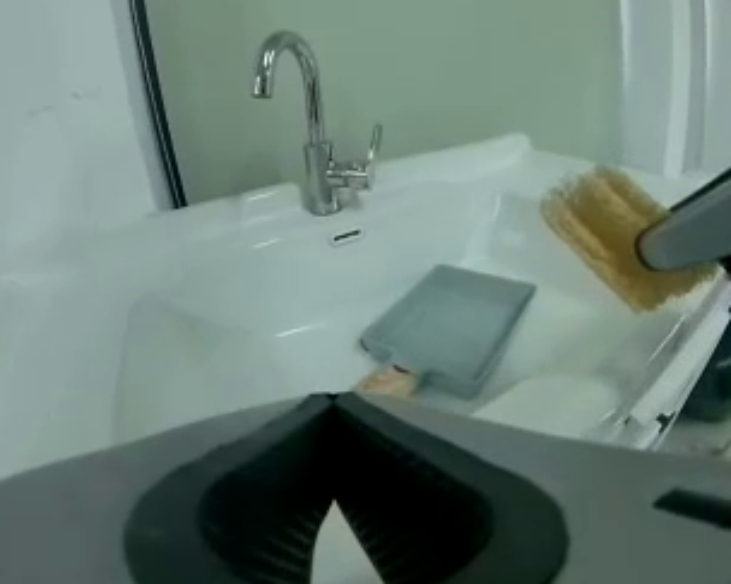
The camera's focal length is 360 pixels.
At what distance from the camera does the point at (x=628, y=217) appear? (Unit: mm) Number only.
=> 183
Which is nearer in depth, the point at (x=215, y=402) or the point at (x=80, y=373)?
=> point at (x=80, y=373)
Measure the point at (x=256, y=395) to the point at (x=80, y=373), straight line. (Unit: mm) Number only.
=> 193
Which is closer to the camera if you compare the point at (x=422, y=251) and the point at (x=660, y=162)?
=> point at (x=422, y=251)
